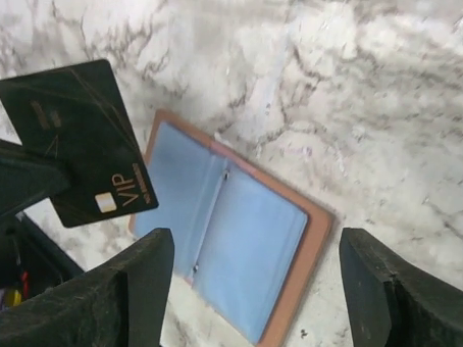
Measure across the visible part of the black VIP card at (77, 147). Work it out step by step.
Actual size: about 8.2 cm
Endpoints: (50, 70), (104, 219)
Size in the image = sqrt((104 - 50)^2 + (219 - 70)^2) = 158 px
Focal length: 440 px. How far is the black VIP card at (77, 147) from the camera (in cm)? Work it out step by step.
Depth = focal length * actual size / size in the image = 440 * 8.2 / 158 = 22.8 cm
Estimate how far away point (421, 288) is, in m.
0.091
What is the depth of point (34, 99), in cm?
20.5
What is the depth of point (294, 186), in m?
0.257
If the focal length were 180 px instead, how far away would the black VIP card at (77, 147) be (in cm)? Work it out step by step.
Depth = focal length * actual size / size in the image = 180 * 8.2 / 158 = 9.3 cm
